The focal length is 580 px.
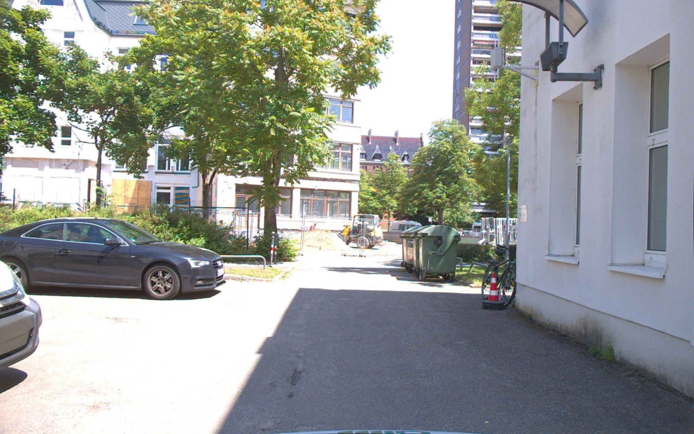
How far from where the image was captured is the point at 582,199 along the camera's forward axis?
7739 mm

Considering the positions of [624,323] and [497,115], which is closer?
[624,323]

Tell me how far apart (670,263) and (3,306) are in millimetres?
6043

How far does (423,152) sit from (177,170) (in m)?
24.8

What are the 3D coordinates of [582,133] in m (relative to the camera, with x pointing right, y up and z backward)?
(3.42, 1.13, -8.69)

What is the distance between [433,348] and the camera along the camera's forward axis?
279 inches

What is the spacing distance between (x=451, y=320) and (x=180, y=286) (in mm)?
4805

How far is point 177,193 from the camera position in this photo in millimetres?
52912

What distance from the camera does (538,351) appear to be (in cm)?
701

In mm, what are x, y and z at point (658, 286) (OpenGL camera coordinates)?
(3051, -698, -5832)

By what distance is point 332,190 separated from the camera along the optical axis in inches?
2091

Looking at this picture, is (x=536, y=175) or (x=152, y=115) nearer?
(x=536, y=175)

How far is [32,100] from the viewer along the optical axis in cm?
1974

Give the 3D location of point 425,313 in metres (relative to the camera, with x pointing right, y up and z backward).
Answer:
(1.21, -1.59, -9.69)

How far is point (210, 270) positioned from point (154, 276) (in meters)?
1.00

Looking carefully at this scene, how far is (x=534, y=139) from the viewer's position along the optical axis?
9.63 metres

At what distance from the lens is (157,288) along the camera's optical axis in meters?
10.5

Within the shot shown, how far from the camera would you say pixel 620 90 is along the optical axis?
6813 mm

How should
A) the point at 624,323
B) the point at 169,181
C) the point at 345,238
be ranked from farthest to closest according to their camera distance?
the point at 169,181
the point at 345,238
the point at 624,323

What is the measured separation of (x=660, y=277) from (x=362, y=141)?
49.0 metres

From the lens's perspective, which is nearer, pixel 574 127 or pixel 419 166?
pixel 574 127

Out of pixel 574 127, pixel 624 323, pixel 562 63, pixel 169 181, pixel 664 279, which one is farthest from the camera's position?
pixel 169 181

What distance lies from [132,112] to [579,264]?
1777 centimetres
